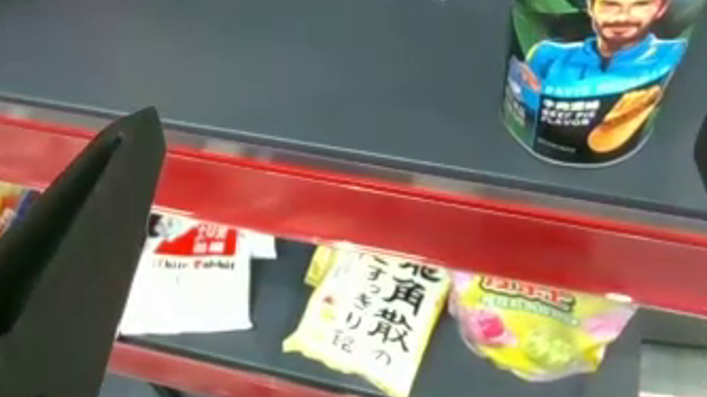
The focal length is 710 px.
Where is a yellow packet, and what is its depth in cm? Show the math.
Pixel: (538, 328)
Endpoints: (457, 321), (610, 343)
Size in the image = √((610 − 457)² + (343 − 321)²) = 155 px
Real size ≈ 13.4 cm
Distance from the camera = focal length × real size ÷ size in the image = 710 × 13.4 ÷ 155 = 61.4 cm
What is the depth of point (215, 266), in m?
0.726
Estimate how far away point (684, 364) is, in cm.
113.0
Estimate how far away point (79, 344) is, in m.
0.094
